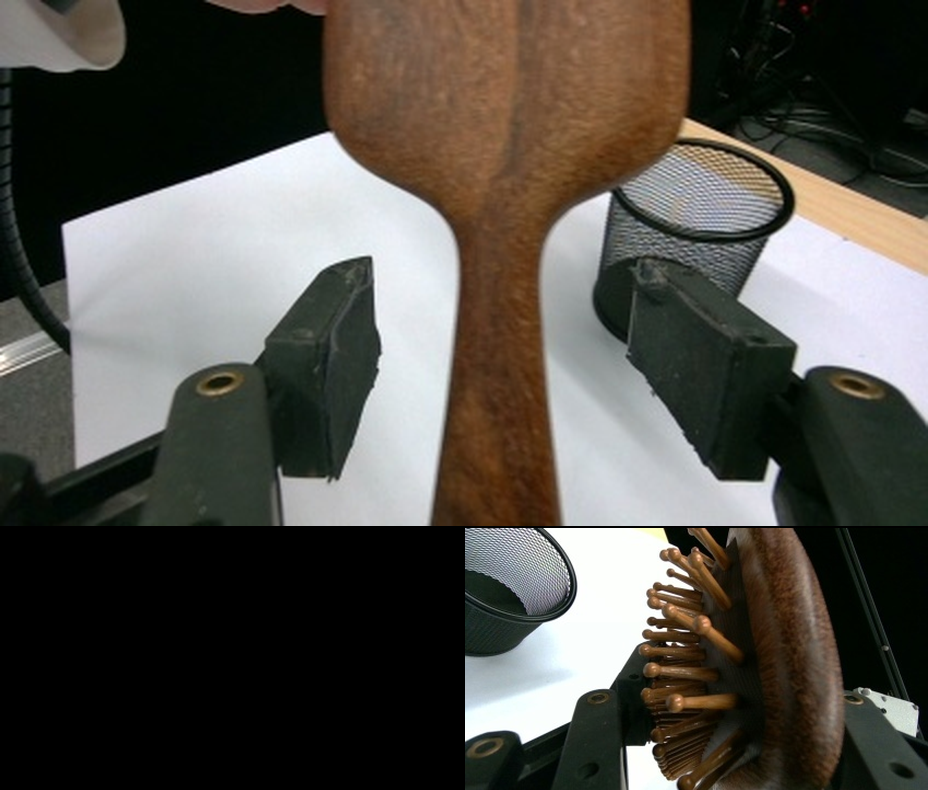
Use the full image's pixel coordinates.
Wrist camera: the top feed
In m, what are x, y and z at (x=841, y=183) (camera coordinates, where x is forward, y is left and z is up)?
(1.401, -1.124, 0.235)

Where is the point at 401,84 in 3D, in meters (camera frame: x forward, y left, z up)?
(0.100, 0.013, 0.037)

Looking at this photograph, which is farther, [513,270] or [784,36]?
[784,36]

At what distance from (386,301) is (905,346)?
1.041 ft

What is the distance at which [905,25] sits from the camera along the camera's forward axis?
1.25 m

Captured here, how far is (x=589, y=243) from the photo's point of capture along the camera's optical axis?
35.9cm

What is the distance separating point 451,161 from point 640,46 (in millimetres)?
44

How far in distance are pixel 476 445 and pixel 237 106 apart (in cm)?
77.0

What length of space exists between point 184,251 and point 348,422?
1.193ft

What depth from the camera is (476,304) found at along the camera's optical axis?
0.315ft

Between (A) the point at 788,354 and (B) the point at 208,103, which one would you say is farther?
(B) the point at 208,103

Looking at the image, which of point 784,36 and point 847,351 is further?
point 784,36

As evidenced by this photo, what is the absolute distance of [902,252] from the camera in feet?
1.17

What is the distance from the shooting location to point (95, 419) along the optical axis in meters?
0.28

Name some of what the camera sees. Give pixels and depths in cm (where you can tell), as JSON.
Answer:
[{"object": "mesh cup", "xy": [703, 220]}, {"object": "handle", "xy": [498, 363], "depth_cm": 9.3}]

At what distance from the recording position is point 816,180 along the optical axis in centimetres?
42.9

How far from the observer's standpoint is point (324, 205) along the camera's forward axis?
1.365ft

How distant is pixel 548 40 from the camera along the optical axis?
0.313 ft
